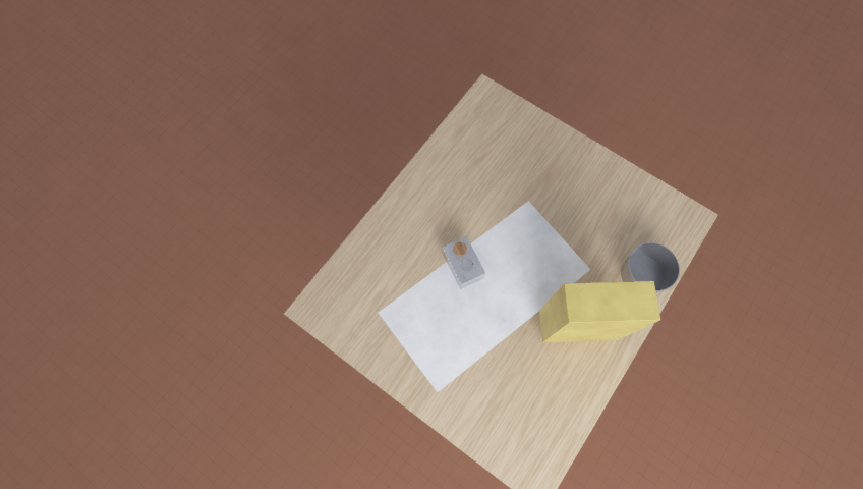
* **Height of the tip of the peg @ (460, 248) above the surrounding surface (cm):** 1
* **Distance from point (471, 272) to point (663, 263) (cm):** 42
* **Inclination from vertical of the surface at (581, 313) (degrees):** 90
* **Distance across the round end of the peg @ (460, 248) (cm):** 3
